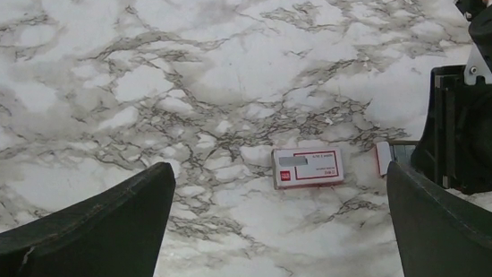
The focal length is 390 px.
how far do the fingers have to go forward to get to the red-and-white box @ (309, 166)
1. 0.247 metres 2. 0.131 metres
2
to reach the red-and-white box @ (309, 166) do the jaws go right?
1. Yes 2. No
1
